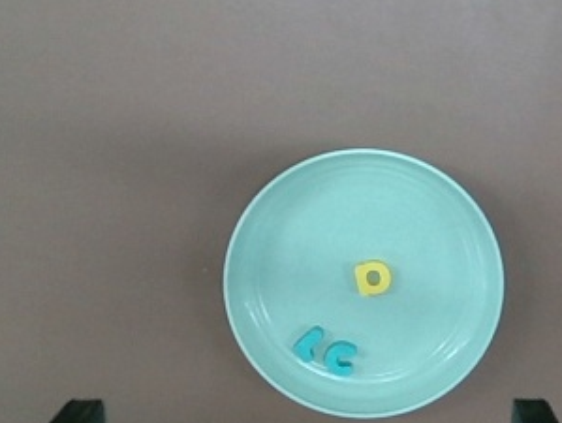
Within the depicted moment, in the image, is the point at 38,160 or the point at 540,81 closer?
the point at 540,81

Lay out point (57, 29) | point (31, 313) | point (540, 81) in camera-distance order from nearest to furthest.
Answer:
point (540, 81)
point (57, 29)
point (31, 313)

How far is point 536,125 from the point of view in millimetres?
501

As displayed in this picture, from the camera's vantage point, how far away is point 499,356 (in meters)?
0.54

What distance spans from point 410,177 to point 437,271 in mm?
73

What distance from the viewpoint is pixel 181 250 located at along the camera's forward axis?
1.810 ft

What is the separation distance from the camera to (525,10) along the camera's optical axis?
485 mm

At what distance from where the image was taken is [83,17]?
0.52 m

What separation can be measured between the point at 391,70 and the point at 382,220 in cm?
10.8

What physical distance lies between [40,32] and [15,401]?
280 mm

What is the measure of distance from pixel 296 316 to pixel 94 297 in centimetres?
15.1

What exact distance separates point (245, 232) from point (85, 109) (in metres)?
0.15

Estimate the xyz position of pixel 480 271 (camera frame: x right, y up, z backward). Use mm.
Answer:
(143, -43, -517)

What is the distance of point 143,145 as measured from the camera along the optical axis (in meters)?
0.54

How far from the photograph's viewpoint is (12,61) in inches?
21.14

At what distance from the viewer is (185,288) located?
1.829 ft

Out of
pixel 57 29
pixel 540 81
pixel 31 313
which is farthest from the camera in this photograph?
pixel 31 313

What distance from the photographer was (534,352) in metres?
0.54

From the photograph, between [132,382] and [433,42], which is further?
[132,382]

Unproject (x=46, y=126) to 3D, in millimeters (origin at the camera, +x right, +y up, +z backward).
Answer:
(-169, 63, -544)

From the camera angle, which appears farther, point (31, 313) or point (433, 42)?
point (31, 313)

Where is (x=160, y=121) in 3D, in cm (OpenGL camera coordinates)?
(-8.6, 6.6, -53.3)

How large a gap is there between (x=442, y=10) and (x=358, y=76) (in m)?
0.07
